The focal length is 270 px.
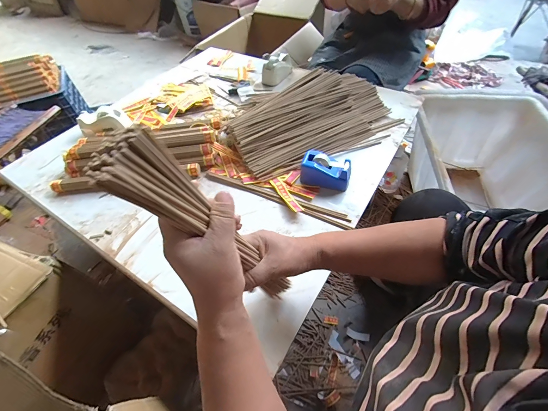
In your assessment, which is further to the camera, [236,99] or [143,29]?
[143,29]

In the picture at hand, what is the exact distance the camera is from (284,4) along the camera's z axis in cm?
117.5

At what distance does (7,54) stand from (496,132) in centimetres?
304.0

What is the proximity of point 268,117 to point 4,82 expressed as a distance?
136.0 cm

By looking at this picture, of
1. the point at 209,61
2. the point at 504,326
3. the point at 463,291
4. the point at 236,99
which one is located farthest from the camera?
the point at 209,61

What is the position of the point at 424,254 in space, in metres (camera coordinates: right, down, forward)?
(0.178, 0.058, 0.315)

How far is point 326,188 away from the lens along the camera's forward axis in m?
0.553

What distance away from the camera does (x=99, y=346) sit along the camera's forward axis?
25.48 inches

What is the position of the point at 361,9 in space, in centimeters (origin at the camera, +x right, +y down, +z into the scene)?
(27.3, -61.4, 84.0)

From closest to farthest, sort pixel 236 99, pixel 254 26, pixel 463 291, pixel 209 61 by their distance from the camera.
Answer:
pixel 463 291
pixel 236 99
pixel 209 61
pixel 254 26

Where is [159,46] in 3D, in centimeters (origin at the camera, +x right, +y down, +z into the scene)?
(-90.5, -125.2, 211.9)

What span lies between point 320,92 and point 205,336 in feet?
1.956

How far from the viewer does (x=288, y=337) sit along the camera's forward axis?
393mm

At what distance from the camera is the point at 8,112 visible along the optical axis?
1091 millimetres

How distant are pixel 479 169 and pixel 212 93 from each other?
1080mm

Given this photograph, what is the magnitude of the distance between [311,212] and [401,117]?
15.31 inches

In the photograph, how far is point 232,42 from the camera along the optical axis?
1.202 m

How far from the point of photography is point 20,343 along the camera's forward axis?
1.610 ft

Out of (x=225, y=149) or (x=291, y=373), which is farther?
(x=291, y=373)

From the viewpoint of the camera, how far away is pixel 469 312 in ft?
0.688

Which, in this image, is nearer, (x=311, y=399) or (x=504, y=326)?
(x=504, y=326)

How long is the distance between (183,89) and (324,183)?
1.854ft

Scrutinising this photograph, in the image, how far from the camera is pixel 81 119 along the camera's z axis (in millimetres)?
685
